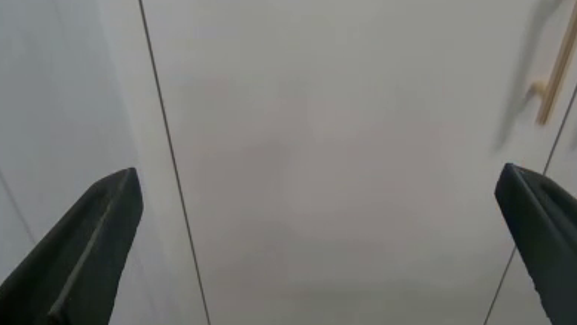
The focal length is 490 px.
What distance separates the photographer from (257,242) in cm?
53.1

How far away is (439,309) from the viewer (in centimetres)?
63.1

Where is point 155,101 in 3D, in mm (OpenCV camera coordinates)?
(-113, -51, 417)

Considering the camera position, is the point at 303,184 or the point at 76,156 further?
the point at 303,184

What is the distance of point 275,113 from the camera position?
434 mm

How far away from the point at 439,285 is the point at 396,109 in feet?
0.897

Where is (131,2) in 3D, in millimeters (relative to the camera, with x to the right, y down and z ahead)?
(-116, -117, 368)

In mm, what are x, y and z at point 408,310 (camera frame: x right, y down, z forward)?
(159, 197, 626)

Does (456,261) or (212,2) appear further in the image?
(456,261)

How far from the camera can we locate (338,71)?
1.364 feet

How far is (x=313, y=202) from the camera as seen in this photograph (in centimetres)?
50.1

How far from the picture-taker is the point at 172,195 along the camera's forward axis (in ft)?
1.580

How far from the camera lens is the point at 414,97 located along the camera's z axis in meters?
0.437

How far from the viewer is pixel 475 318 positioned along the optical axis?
0.648m

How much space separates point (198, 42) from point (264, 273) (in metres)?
0.287

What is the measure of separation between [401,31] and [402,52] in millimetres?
19

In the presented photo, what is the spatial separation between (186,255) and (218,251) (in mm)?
37

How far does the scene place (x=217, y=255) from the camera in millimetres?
537

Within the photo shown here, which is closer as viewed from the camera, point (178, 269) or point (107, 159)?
point (107, 159)

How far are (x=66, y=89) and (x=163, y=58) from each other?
0.341ft

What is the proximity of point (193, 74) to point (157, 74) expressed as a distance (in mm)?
29
